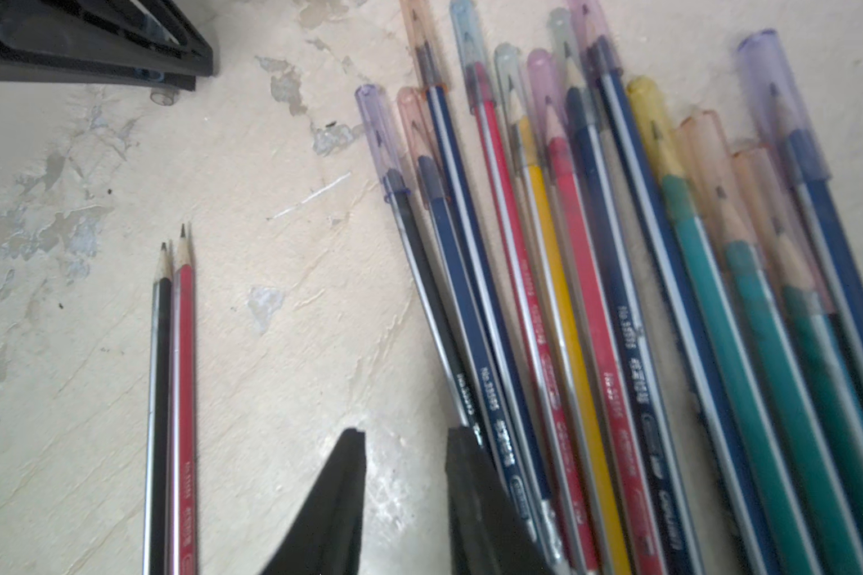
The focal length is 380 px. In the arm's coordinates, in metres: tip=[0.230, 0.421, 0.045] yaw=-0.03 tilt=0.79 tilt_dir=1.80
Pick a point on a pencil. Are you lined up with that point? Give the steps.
Pencil: pixel (185, 484)
Spot straight below the gripper: (432, 435)
Error right in the picture ≈ -0.093 m
Error up in the picture ≈ -0.020 m
Picture right, in the arm's axes = (cos(yaw), sin(yaw)) = (cos(-0.03), sin(-0.03)) = (1.000, -0.030)
Picture up, in the arm's axes = (-sin(yaw), cos(yaw)) = (0.030, 1.000)
Move = error right × picture right + error up × picture up = -0.093 × (1.000, -0.030) + (-0.020) × (0.030, 1.000) = (-0.094, -0.017) m
Goal = tip + move = (0.230, 0.421) + (-0.094, -0.017) = (0.136, 0.404) m
Distance to move = √((-0.094)² + (-0.017)²) = 0.096 m
Lined up (within 0.02 m)? 0.096 ≥ 0.02, so no
